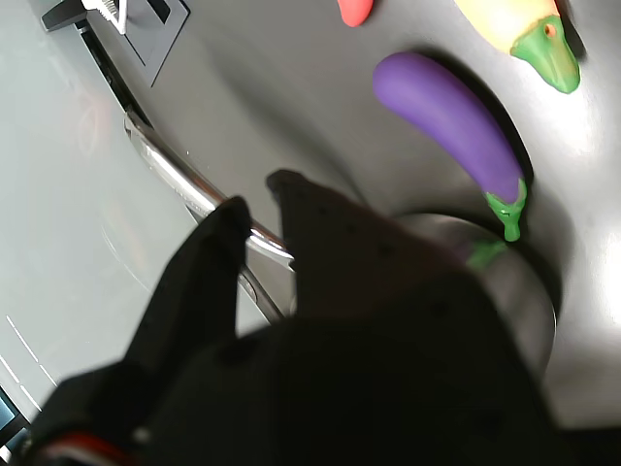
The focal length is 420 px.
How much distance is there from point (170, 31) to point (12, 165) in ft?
0.989

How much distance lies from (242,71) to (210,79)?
0.057 meters

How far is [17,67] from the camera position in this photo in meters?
0.466

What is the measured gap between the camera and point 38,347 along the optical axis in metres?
0.456

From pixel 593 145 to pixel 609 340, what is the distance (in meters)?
0.168

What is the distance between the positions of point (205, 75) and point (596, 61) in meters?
0.368

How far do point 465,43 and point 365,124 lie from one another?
112 mm

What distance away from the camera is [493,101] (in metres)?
0.229

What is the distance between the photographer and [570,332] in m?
0.278

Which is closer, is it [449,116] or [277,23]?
[449,116]

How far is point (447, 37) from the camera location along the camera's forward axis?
223 mm

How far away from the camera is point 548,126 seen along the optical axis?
0.211 meters

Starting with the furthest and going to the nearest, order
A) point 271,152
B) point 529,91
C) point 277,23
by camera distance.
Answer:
point 271,152, point 277,23, point 529,91

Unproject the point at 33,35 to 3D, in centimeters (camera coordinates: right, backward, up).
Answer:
(-42.8, -47.9, 32.1)

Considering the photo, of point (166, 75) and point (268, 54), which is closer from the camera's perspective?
point (268, 54)

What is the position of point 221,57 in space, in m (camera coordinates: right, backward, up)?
(-0.077, -0.373, 0.174)

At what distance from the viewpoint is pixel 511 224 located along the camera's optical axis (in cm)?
25.0

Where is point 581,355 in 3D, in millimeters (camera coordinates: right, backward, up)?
(242, -277, -104)

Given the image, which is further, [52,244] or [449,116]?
[52,244]

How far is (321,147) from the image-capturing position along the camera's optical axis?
1.174ft

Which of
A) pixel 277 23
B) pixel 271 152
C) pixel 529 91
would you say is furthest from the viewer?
pixel 271 152

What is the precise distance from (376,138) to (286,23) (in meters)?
0.118

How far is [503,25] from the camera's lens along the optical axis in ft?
0.520
